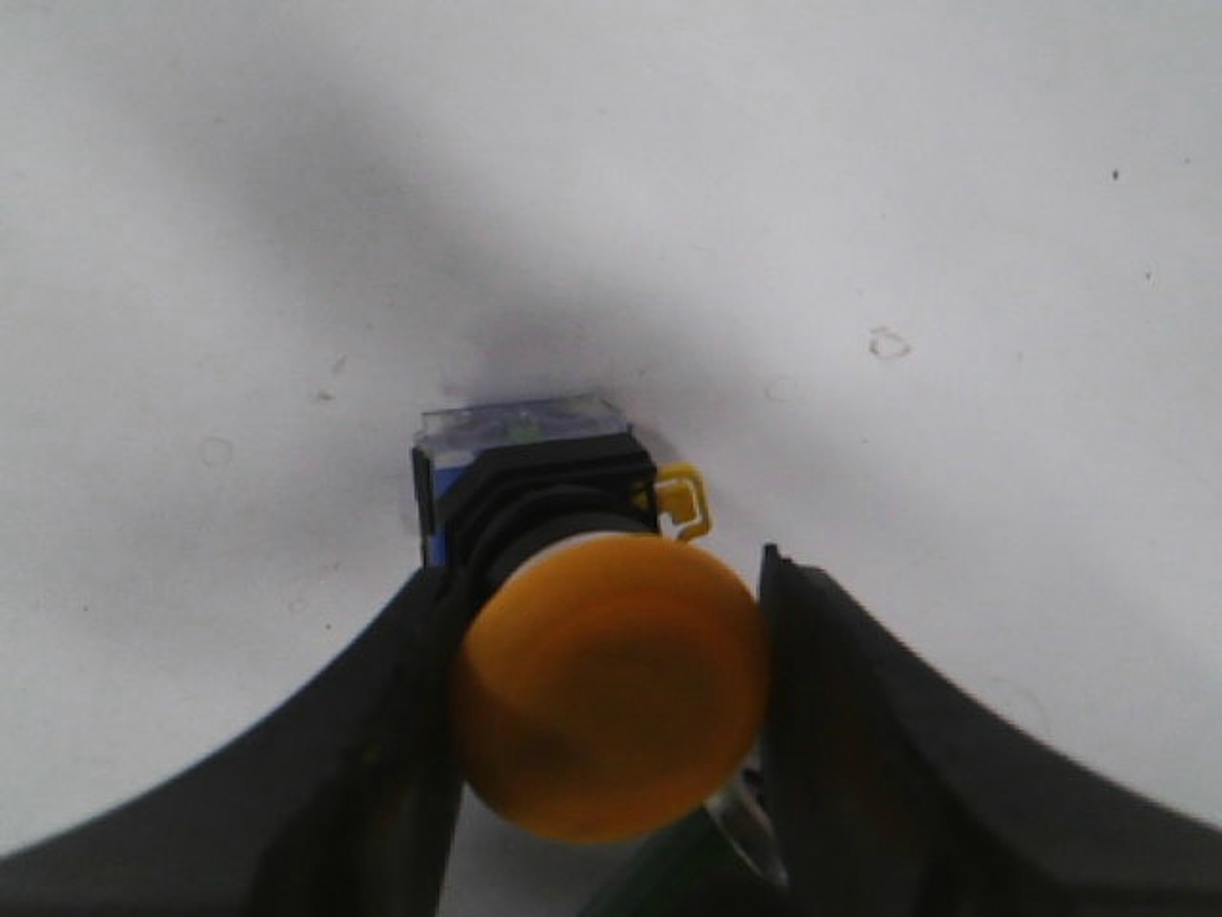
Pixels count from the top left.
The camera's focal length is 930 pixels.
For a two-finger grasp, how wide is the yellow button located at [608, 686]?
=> 37 millimeters
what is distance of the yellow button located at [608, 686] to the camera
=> 106 millimeters
